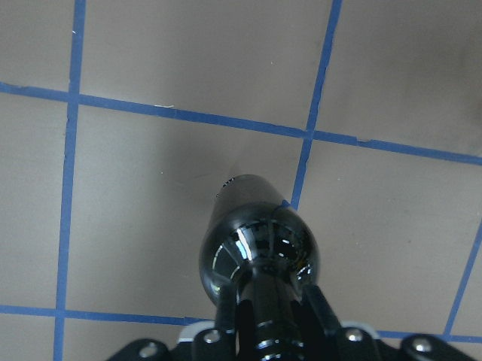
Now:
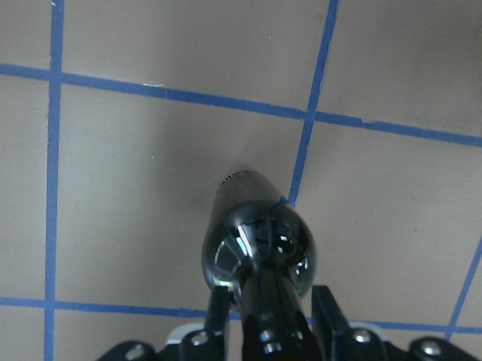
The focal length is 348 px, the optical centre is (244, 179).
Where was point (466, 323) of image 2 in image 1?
[460, 332]
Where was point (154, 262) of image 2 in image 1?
[161, 273]
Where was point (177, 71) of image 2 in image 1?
[186, 94]
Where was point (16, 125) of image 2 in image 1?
[35, 143]
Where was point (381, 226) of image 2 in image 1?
[377, 238]
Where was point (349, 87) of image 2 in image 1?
[345, 108]
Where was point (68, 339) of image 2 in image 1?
[77, 348]
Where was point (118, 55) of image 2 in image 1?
[132, 78]
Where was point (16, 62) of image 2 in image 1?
[38, 85]
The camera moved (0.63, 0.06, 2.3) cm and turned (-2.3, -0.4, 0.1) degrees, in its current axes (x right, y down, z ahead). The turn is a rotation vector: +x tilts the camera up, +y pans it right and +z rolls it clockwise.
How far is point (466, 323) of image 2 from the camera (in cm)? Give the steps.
In image 1: (460, 332)
Lens distortion: small
With the camera's turn undone = (460, 332) rotated by (2.3, 0.4, -0.1) degrees = (460, 316)
Shift in y = 316 - 323 = -7 px, too small to triangulate
Depth by eye: about 45.0 cm
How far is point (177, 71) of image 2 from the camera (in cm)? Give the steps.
In image 1: (186, 94)
Lens distortion: small
With the camera's turn undone = (186, 94) rotated by (2.3, 0.4, -0.1) degrees = (188, 79)
Shift in x = 188 - 177 = 11 px
Pixels from centre = 188 - 244 = -56 px
Depth = (focal length * move right - pixels from centre * move ahead) / shift = (348 * 0.63 - (-56) * 2.3) / 11 = (219.24 - (-128.8)) / 11 = 348.04 / 11 = 31.6 cm
